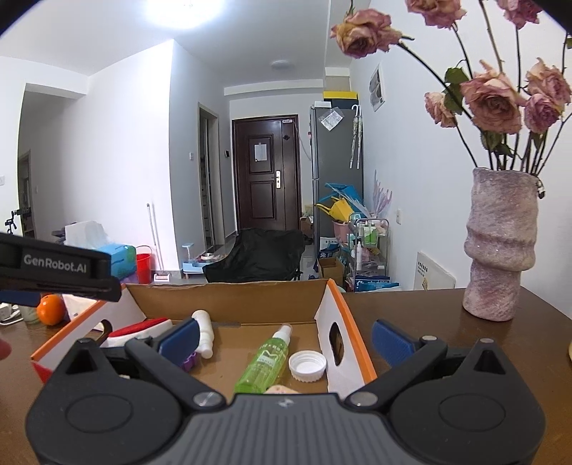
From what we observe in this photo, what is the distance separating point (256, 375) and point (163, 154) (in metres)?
2.702

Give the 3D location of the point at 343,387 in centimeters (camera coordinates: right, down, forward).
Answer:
(5.0, 11.6, 21.6)

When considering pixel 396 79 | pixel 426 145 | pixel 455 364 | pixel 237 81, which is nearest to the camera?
pixel 455 364

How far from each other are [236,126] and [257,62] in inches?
54.93

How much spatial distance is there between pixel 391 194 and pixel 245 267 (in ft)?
3.745

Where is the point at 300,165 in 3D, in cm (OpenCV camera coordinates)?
(21.7, -157.8, 432.7)

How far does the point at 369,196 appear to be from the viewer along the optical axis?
8.079ft

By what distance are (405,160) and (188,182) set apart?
2.397 metres

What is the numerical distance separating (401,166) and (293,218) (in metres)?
3.139

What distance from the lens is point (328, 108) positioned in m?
2.535

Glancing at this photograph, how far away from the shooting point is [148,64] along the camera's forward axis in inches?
80.79

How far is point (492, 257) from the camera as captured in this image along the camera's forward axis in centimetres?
30.9

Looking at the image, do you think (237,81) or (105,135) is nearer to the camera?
(105,135)

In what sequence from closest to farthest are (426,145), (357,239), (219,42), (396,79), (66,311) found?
(66,311), (426,145), (396,79), (357,239), (219,42)

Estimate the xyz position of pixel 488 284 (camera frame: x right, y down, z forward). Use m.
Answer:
(0.317, 0.041, 0.332)

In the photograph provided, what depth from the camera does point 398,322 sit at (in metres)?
0.374

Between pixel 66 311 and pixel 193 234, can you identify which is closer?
pixel 66 311

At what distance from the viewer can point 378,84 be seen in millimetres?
1659

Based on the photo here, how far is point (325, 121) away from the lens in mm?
2579

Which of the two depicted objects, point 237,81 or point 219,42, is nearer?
point 219,42

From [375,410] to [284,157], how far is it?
461.6 centimetres

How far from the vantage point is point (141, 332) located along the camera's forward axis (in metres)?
0.254

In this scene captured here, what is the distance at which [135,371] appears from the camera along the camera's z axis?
0.242 feet
